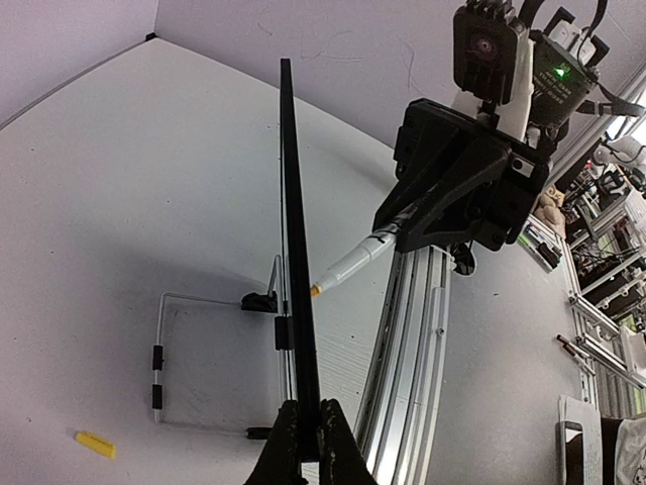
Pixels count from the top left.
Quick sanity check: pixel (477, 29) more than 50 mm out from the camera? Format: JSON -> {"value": true}
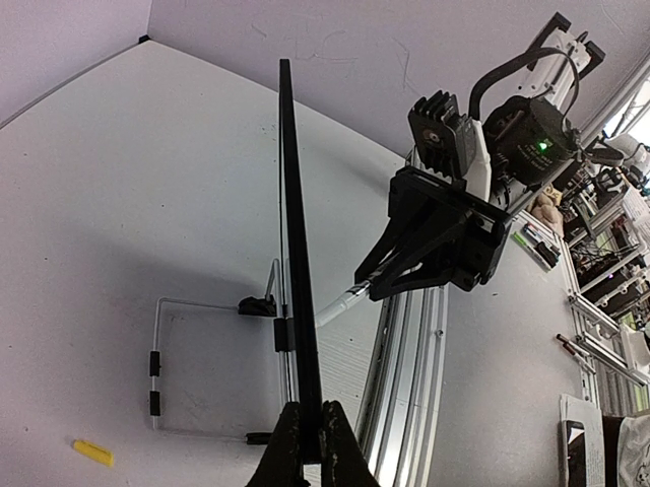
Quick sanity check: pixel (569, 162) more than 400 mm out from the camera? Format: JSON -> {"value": false}
